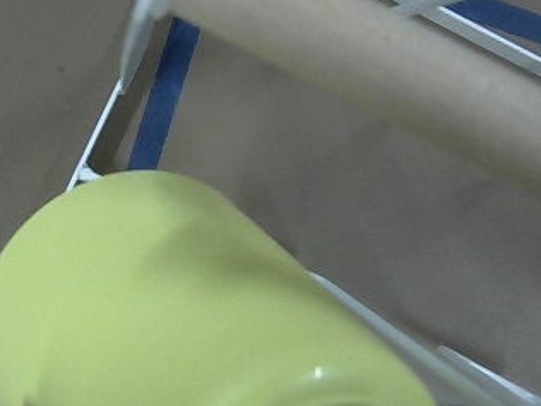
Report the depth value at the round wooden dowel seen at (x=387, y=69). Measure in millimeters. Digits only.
104
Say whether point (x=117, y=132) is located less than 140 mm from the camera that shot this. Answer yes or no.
No.
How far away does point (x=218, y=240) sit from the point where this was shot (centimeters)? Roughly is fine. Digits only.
16
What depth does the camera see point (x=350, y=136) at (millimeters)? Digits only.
281
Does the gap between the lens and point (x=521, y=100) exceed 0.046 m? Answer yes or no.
Yes.
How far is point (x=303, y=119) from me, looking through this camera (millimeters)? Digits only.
277
